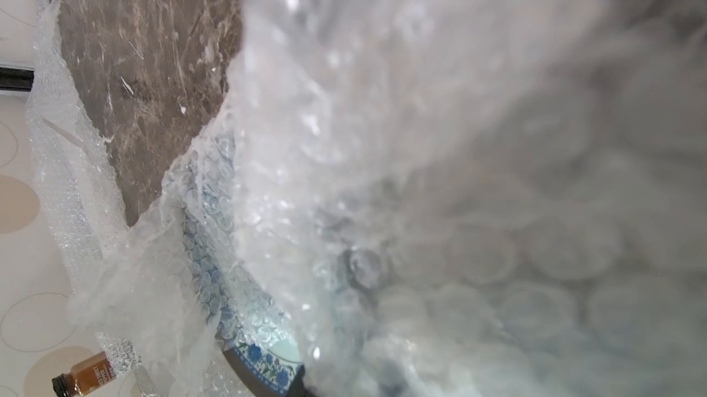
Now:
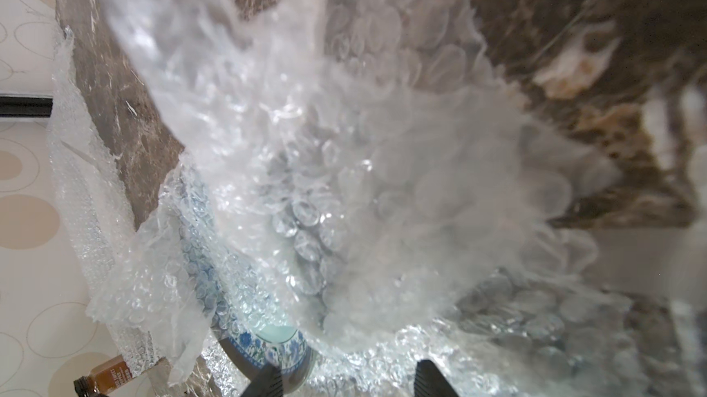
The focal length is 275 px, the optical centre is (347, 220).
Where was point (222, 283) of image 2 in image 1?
[227, 288]
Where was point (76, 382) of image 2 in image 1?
[55, 380]
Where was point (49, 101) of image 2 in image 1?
[30, 73]
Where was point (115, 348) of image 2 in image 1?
[97, 345]
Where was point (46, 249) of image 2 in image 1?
[23, 235]
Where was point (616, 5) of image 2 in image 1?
out of view
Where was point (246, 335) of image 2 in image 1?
[255, 348]
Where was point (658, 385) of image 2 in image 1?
out of view
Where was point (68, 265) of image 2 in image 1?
[47, 252]
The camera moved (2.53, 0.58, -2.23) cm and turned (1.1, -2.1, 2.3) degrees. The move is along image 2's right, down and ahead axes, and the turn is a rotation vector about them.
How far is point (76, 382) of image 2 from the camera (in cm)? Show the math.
Match in image 1: (55, 380)
Lens distortion: small, but non-square pixels can throw off triangulation
Estimated depth ≈ 47.3 cm
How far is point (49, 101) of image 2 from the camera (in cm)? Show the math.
Match in image 1: (30, 73)
Lens distortion: small, but non-square pixels can throw off triangulation
Estimated depth ≈ 59.3 cm
